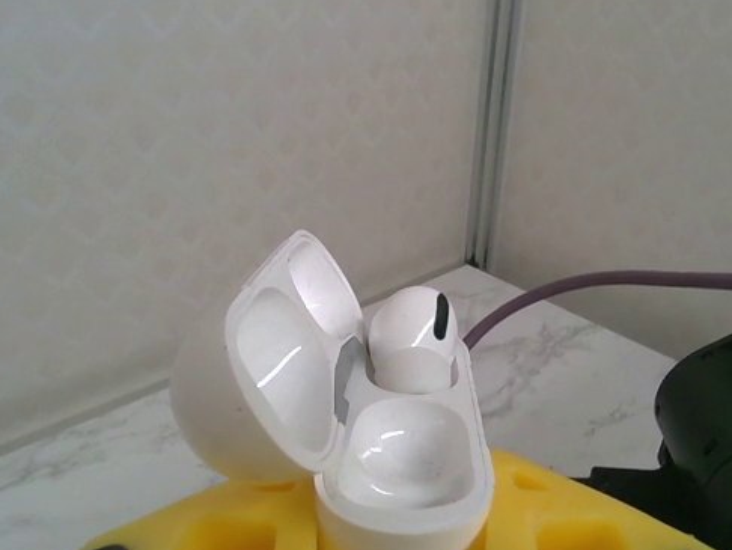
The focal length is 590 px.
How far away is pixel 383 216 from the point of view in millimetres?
819

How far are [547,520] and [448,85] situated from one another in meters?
0.799

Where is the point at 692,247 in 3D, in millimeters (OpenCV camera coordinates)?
(403, -34, 706)

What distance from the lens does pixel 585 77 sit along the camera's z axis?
0.759m

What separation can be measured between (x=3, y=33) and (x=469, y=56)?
1.814 ft

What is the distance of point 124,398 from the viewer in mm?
639

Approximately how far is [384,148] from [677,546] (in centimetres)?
74.0

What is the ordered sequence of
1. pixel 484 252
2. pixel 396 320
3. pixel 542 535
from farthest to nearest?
pixel 484 252 → pixel 396 320 → pixel 542 535

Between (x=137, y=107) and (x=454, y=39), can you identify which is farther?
(x=454, y=39)

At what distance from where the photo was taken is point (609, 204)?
2.558ft

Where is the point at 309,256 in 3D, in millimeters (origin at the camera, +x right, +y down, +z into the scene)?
(-9, -3, 101)

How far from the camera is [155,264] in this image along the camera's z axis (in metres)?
0.626

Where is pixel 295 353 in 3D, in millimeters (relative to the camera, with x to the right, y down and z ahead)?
(-9, 10, 75)

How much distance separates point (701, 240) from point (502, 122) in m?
0.324

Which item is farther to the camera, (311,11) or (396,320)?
(311,11)

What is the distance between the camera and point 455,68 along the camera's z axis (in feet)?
2.638

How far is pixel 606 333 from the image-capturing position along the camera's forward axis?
746 mm

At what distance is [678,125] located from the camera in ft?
2.246

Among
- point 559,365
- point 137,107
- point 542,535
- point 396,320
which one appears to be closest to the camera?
point 542,535

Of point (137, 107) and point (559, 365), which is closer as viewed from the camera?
point (137, 107)

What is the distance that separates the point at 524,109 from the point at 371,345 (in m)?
0.819

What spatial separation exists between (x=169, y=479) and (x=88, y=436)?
0.111 metres

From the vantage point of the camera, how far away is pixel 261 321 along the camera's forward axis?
0.072 m
